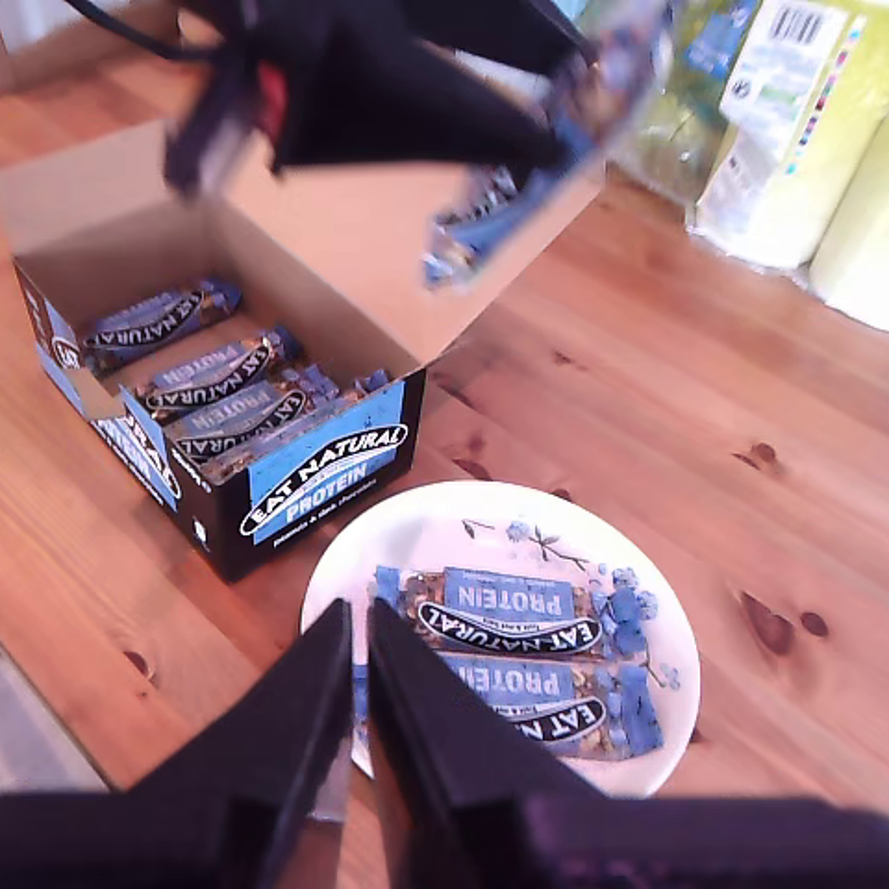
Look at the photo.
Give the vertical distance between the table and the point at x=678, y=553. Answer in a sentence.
It's 0.0 cm up.

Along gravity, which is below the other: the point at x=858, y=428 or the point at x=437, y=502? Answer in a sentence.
It's the point at x=858, y=428.

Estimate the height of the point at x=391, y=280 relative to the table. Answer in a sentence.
It's 10.4 cm up.

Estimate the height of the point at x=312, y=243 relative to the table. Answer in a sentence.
Its height is 10.0 cm.

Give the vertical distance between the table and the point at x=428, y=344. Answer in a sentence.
It's 9.5 cm up.

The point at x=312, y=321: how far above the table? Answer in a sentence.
It's 5.5 cm up.

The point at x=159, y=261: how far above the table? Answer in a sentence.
It's 3.8 cm up.

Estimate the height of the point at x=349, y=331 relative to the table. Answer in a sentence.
It's 7.0 cm up.

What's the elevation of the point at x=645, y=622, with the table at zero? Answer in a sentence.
It's 2.4 cm up.

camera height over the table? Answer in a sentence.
It's 39.9 cm up.

